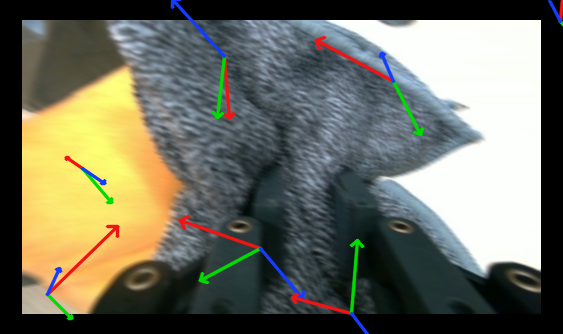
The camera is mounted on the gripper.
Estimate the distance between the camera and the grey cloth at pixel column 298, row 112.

8.7 cm.

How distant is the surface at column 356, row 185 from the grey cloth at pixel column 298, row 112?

3.0 cm.

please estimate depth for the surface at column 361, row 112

9.1 cm.

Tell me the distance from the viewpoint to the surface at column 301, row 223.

7.9 cm.

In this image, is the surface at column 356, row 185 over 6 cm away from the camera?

Yes.

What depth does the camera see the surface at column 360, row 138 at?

9.2 cm.

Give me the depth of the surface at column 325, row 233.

7.9 cm.

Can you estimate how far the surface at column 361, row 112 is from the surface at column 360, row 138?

0.9 cm.

